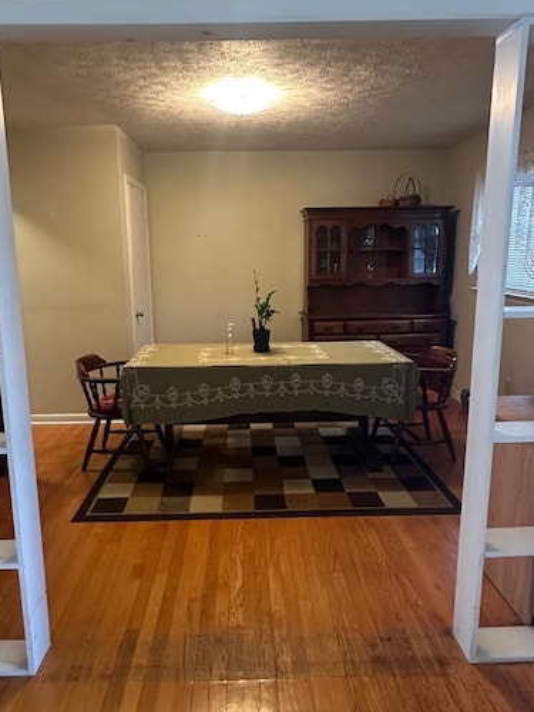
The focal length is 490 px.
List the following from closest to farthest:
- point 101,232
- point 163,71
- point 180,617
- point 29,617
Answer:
point 29,617
point 180,617
point 163,71
point 101,232

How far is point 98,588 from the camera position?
7.44 feet

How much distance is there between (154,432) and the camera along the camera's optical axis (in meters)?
4.17

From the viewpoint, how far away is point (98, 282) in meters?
4.33

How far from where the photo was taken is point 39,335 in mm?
4348

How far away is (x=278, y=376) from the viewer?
126 inches

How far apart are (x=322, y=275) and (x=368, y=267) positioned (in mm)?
502

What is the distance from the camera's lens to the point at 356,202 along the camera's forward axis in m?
5.46

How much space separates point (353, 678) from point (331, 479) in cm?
156

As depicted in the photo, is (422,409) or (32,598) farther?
(422,409)

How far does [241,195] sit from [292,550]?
3.96 m

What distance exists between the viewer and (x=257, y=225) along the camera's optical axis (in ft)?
17.8

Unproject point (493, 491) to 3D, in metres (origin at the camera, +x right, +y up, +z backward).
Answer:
(1.05, -0.62, -2.35)

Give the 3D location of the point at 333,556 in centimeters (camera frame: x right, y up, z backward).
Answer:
(33, -99, -251)

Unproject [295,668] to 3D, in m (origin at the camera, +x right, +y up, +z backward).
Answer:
(0.10, -1.13, -1.84)

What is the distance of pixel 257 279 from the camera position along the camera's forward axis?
18.2 ft

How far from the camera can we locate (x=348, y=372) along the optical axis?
3.21 meters

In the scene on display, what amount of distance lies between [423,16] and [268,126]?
3.03 metres

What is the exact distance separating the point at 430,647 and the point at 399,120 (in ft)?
12.4

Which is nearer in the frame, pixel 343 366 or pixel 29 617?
pixel 29 617

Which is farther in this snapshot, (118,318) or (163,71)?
(118,318)

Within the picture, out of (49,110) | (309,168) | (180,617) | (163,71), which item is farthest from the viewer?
(309,168)

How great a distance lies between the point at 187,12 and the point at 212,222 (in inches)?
160
